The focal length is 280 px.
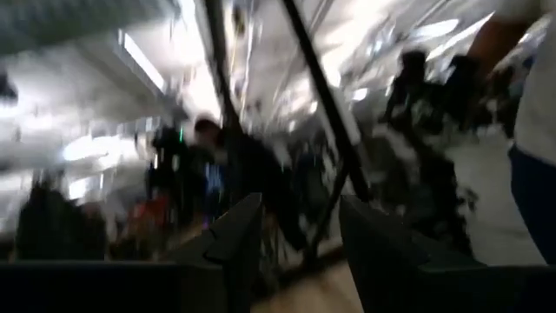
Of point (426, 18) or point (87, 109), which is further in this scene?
point (426, 18)

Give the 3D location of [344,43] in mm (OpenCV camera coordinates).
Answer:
(834, -1490, 3627)

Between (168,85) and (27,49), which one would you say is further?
(168,85)

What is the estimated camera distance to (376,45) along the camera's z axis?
3.719m

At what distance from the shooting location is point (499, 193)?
3.094m

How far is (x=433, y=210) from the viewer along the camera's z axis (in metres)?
0.812

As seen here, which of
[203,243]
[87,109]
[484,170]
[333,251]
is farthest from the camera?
[484,170]

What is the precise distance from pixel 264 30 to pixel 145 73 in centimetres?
135.7

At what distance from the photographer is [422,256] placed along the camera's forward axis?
0.062m

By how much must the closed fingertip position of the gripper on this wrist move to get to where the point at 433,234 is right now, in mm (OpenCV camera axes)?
(425, 194, 684)

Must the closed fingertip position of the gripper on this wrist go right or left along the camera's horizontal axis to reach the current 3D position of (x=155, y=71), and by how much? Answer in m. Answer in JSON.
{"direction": "left", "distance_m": 1.333}

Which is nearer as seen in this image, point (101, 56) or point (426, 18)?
point (101, 56)

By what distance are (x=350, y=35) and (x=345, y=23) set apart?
0.587 ft

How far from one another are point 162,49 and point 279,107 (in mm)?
1457

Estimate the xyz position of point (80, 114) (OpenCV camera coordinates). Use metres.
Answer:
(-2.212, -0.496, 3.088)

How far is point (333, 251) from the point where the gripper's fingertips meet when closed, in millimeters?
743

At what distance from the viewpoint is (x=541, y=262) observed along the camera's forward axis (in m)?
1.807

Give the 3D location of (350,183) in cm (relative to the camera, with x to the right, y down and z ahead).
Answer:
(19.5, 6.6, 77.8)

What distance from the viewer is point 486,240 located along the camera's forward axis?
2.312 meters

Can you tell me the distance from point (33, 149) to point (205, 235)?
395.7cm

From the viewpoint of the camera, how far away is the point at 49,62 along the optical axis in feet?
8.274

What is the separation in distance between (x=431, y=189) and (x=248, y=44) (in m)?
2.824

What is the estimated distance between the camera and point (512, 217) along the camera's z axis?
2.503m

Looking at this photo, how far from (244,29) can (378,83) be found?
2035 mm

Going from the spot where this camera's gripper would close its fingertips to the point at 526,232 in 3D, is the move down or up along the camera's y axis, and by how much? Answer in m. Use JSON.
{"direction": "down", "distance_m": 0.560}

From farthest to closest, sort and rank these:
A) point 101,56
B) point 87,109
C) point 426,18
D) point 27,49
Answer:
point 426,18, point 87,109, point 101,56, point 27,49

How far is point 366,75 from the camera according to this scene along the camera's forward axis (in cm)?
391.4
